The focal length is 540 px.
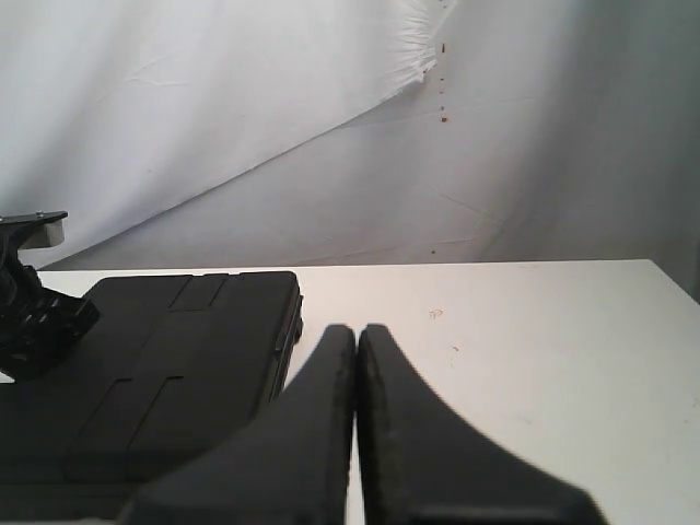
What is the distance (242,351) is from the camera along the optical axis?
1.432ft

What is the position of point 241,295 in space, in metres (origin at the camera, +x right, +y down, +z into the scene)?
(-0.105, 0.054, 0.524)

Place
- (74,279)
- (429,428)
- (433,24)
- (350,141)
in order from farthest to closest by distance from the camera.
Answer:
1. (350,141)
2. (433,24)
3. (74,279)
4. (429,428)

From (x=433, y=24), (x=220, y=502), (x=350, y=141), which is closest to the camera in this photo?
(x=220, y=502)

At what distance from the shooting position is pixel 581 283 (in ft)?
2.115

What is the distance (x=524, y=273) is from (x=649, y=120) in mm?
422

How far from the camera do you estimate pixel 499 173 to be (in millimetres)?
940

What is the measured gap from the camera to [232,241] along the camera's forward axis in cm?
100.7

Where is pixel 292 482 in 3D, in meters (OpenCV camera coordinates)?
(-0.006, 0.026, 0.057)

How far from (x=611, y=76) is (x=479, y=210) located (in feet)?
0.973

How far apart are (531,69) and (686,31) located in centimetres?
23.4

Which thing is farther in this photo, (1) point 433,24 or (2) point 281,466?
(1) point 433,24

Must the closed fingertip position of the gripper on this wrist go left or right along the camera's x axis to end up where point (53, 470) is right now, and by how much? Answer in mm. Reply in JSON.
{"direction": "left", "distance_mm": 187}

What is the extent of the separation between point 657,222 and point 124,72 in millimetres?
943

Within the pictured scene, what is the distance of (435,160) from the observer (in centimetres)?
93.5

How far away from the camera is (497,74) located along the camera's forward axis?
0.876 metres

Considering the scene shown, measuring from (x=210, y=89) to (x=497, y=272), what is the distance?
0.545m

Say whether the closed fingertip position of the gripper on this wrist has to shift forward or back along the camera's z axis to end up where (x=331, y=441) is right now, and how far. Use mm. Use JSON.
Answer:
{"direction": "back", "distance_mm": 50}

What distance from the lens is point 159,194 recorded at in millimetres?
960

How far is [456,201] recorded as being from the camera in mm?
964

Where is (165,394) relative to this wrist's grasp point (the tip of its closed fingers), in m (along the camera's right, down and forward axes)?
(-0.133, 0.077, 0.270)

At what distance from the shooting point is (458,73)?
2.880ft

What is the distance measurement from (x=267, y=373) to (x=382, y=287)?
0.268 meters

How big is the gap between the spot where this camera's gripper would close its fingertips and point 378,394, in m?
0.036

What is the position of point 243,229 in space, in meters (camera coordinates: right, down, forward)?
(-0.195, -0.022, 0.997)

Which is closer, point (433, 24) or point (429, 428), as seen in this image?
point (429, 428)

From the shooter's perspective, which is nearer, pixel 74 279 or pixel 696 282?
pixel 74 279
